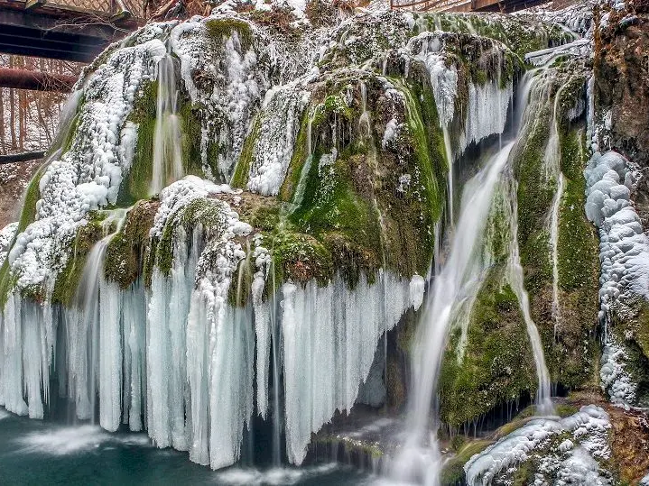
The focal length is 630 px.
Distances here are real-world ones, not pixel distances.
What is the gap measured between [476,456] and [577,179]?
114 inches

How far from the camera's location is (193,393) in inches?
226

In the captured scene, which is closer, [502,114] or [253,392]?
[253,392]

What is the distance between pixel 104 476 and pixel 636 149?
19.0ft

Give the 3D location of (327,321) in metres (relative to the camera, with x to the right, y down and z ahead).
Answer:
(0.02, 0.70, 5.65)

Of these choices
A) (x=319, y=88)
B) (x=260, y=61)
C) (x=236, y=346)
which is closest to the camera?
(x=236, y=346)

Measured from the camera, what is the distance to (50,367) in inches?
281

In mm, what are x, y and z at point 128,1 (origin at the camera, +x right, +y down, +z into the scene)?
(-4609, -5695, 14639)

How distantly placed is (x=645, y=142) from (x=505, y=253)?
1.60m

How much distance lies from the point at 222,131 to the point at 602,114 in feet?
14.9

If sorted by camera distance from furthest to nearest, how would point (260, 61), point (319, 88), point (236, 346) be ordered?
point (260, 61), point (319, 88), point (236, 346)

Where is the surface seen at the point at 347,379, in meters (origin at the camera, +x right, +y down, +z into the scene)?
(0.20, 1.25, 5.83)

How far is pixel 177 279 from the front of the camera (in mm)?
6017

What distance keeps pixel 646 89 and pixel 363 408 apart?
4085 millimetres

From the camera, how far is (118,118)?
25.7 feet

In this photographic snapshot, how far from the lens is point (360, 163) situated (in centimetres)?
643

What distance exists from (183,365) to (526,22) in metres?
6.40

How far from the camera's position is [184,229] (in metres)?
6.08

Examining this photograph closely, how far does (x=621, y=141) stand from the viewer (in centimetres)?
609

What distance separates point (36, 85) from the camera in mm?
9758

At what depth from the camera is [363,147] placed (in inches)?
257

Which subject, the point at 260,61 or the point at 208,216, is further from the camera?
the point at 260,61

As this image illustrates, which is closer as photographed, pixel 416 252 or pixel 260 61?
pixel 416 252
